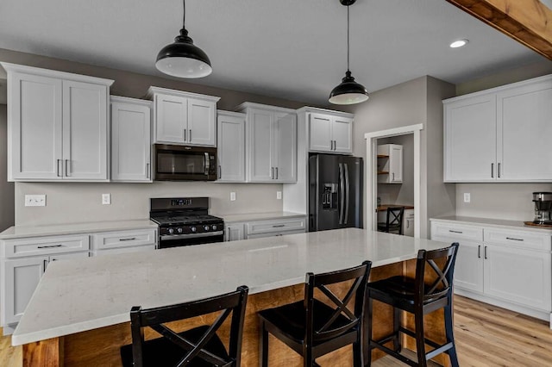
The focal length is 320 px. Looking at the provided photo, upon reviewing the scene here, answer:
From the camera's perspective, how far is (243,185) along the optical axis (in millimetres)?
4457

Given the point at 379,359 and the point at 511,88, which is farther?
the point at 511,88

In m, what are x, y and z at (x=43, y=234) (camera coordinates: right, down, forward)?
(-2.01, 0.44, 2.73)

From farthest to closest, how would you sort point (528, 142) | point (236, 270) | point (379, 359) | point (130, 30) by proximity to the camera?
point (528, 142) → point (130, 30) → point (379, 359) → point (236, 270)

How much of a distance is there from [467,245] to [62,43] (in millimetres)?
4645

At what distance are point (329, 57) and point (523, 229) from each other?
2588 millimetres

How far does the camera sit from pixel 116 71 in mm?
3646

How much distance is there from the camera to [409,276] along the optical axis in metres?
2.36

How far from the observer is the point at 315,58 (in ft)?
11.1

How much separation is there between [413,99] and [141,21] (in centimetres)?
319

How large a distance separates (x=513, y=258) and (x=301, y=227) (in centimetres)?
230

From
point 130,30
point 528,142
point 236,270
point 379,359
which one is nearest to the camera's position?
point 236,270

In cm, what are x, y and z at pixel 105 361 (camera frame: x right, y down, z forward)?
(-70, 73, 130)

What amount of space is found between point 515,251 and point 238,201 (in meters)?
3.20

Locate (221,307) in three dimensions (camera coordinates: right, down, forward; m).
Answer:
(-0.18, 0.41, 1.05)

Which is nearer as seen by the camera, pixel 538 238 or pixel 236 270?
pixel 236 270

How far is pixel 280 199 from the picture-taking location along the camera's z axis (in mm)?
4789

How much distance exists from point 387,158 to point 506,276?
10.2ft

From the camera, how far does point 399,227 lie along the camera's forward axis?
17.1 ft

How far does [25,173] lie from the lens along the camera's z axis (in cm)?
289

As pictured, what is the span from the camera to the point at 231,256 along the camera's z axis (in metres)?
1.89

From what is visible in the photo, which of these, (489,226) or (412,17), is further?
(489,226)

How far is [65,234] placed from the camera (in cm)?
281
